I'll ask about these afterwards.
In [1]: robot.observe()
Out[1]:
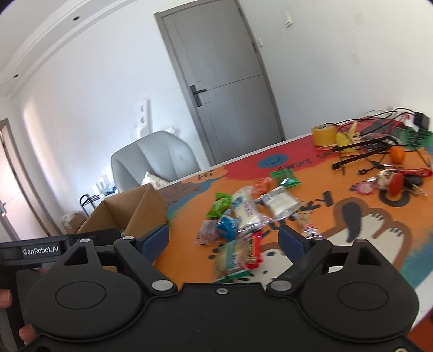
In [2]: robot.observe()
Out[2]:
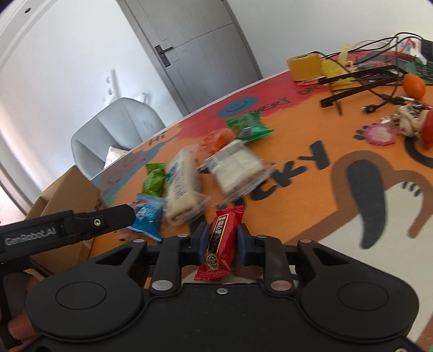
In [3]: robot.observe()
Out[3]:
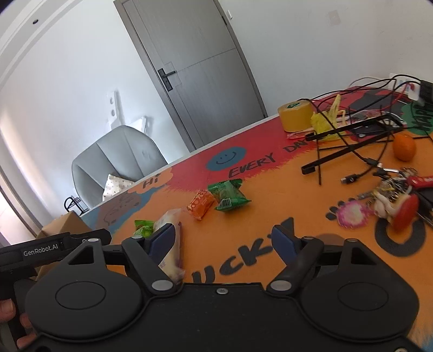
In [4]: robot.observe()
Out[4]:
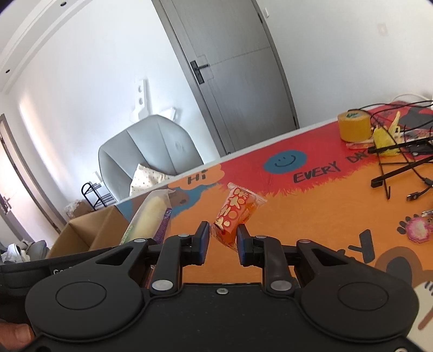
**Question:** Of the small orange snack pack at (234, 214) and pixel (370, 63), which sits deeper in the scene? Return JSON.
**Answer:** {"estimate": "pixel (370, 63)"}

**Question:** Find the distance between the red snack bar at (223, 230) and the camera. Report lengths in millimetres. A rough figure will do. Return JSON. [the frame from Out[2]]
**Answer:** {"estimate_mm": 129}

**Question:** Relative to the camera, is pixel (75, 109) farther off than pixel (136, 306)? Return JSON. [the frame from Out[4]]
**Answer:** {"estimate": true}

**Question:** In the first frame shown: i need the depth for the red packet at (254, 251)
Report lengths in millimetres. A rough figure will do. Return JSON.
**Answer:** {"estimate_mm": 277}

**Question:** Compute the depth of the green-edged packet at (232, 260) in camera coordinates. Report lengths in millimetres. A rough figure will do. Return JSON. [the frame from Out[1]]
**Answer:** {"estimate_mm": 255}

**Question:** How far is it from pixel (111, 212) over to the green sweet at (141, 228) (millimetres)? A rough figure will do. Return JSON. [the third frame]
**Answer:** {"estimate_mm": 248}

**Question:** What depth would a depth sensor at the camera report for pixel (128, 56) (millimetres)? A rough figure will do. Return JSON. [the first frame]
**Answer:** {"estimate_mm": 1656}

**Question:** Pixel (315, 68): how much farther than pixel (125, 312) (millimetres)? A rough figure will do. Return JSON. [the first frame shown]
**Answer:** {"estimate_mm": 965}

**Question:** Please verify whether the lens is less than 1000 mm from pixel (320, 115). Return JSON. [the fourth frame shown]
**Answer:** {"estimate": false}

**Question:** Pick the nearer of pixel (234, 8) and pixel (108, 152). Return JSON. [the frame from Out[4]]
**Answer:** {"estimate": "pixel (108, 152)"}

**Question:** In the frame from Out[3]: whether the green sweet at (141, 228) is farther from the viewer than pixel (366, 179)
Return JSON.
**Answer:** {"estimate": true}

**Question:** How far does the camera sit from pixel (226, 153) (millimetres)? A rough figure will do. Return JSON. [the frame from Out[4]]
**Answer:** {"estimate_mm": 2070}

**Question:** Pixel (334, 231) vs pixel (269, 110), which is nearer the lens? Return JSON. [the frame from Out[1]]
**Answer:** {"estimate": "pixel (334, 231)"}

